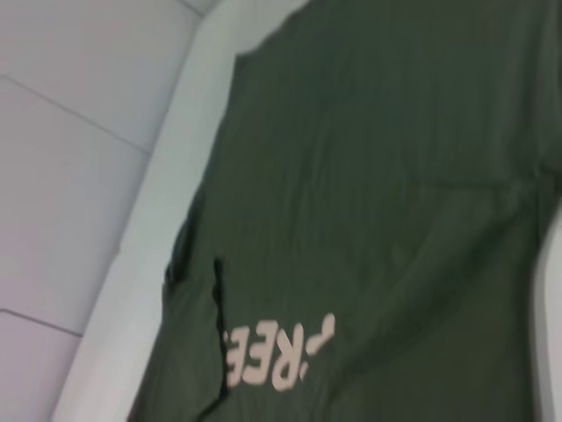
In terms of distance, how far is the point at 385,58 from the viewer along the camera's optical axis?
49.9 centimetres

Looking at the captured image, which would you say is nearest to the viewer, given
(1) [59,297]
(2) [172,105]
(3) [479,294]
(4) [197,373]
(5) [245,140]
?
(3) [479,294]

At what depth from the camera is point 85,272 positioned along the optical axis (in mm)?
970

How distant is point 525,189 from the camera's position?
30.4 cm

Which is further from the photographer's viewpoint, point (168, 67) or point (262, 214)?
point (168, 67)

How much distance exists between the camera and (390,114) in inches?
17.76

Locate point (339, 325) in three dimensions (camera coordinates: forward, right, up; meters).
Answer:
(0.382, 0.038, -0.081)

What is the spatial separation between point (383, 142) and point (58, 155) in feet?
2.462

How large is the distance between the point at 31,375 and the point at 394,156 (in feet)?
2.455

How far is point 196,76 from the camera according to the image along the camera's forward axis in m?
1.075

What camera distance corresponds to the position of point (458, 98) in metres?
0.388

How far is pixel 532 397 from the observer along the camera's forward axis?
250 millimetres

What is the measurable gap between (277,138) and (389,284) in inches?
11.86

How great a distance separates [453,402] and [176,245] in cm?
47.3

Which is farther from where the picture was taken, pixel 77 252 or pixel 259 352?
pixel 77 252

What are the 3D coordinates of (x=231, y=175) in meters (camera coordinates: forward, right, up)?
(0.682, -0.070, 0.048)

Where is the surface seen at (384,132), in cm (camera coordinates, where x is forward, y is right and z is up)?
(44.6, 8.2, 6.7)

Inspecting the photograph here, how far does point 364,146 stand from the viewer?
18.16 inches

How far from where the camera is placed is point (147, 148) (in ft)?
3.636

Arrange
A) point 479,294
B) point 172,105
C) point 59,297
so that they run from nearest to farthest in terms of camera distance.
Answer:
point 479,294 → point 59,297 → point 172,105

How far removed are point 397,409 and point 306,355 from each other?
4.04 inches

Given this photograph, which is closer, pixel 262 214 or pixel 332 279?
pixel 332 279

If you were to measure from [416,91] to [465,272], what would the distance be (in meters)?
0.182
